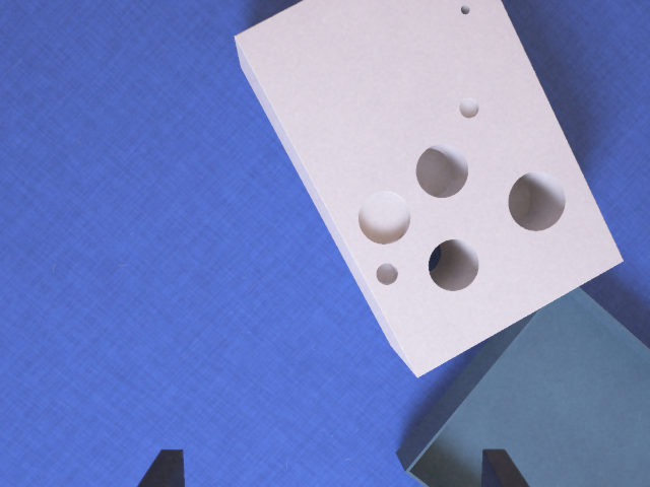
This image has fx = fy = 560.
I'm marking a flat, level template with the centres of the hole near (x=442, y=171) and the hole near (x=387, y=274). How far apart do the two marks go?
59 millimeters
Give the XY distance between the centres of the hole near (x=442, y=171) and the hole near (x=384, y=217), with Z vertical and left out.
37 millimeters
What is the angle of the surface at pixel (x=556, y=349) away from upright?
90°
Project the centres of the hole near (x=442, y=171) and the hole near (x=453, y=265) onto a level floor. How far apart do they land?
48 millimeters
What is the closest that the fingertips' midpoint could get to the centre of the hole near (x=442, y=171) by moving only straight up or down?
112 millimeters
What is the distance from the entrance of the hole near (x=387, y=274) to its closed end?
7 millimeters
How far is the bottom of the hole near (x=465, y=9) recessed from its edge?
7 millimeters
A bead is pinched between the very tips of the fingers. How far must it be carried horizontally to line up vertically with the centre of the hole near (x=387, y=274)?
55 millimeters
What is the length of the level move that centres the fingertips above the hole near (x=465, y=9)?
184 millimeters
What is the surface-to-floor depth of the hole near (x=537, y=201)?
38 millimeters
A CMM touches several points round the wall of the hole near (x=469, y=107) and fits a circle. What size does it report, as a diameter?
10 millimeters
